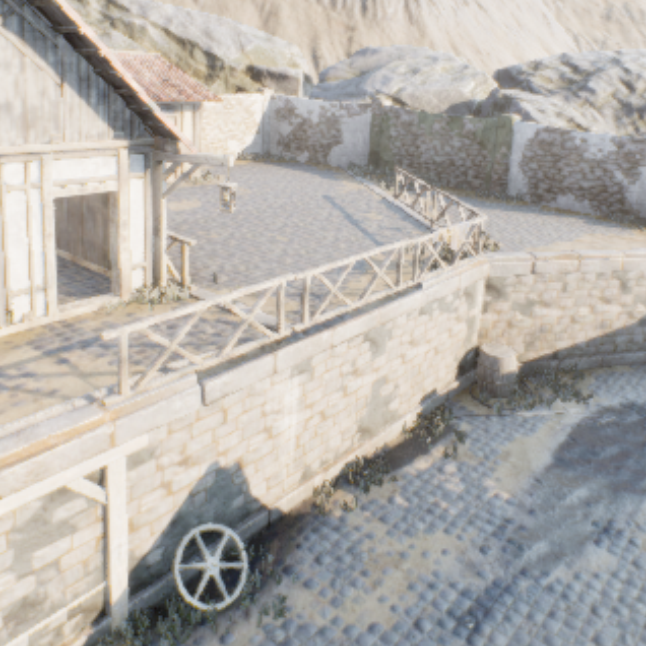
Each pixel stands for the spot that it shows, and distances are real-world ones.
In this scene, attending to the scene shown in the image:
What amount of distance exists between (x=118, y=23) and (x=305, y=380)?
26548 millimetres

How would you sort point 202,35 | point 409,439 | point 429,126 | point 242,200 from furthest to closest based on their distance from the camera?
point 202,35 > point 429,126 > point 242,200 > point 409,439

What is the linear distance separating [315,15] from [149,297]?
1818 inches

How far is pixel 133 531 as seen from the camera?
10209 mm

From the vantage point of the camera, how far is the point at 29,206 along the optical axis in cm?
1110

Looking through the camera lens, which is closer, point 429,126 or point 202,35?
point 429,126

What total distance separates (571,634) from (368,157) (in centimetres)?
2198

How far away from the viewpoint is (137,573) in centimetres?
1054

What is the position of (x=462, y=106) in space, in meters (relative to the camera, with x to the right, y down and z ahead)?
(6.50, -10.07, 28.51)

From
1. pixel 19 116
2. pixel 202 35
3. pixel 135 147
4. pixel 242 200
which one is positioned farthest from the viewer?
pixel 202 35

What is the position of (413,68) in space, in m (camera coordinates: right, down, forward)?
(4.49, -12.65, 30.31)

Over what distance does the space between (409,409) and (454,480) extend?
7.26ft

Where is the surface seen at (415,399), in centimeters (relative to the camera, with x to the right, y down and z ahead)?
(223, 168, 1555)

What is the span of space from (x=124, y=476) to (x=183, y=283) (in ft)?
15.8

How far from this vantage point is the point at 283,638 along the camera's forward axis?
10362 millimetres

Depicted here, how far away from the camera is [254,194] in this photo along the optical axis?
22.9 meters

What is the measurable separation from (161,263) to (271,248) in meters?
4.08

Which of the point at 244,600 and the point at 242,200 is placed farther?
the point at 242,200

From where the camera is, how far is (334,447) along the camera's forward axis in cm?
1353

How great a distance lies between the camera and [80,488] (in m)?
9.19

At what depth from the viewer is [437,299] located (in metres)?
14.8

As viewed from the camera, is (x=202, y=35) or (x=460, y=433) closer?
(x=460, y=433)

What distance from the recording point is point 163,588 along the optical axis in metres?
10.9
